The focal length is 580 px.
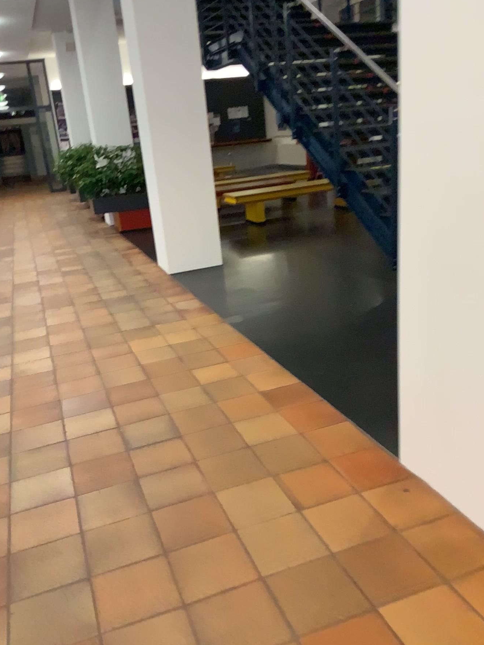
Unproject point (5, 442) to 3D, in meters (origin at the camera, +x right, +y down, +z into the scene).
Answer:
(-1.16, 0.59, 2.81)

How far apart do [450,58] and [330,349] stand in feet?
6.93

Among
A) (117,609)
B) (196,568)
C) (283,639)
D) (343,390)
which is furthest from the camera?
(343,390)

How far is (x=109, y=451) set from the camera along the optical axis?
2639mm

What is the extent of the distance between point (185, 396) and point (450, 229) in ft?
5.85

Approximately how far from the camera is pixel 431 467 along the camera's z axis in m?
2.11

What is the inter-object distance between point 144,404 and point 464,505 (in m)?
1.69

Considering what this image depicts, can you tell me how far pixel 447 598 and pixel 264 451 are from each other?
3.29 ft

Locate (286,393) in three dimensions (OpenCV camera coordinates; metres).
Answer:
(0.23, 0.38, 3.05)

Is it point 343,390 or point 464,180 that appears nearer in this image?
point 464,180

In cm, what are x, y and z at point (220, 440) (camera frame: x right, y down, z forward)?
(-10, 54, 265)

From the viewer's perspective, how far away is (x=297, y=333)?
3875mm

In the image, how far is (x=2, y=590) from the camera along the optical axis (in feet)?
6.14

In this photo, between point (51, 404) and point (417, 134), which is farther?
point (51, 404)

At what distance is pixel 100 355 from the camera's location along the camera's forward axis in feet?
12.5

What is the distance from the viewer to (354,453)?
2.45 meters

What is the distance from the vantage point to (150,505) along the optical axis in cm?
222

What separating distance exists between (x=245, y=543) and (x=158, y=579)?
311 millimetres

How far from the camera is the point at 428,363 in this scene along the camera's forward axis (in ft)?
6.62

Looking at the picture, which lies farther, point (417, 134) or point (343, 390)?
point (343, 390)

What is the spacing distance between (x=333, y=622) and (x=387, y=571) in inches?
10.7

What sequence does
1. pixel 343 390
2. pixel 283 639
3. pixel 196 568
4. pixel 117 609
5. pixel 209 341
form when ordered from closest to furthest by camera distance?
pixel 283 639, pixel 117 609, pixel 196 568, pixel 343 390, pixel 209 341

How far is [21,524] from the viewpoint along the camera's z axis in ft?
7.19
